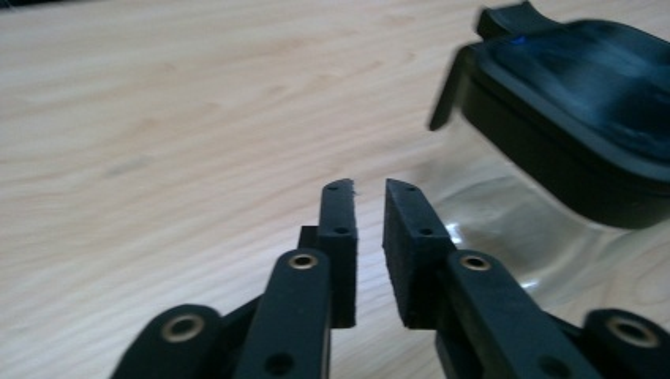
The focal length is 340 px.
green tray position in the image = No green tray in this image.
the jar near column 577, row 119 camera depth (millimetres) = 93
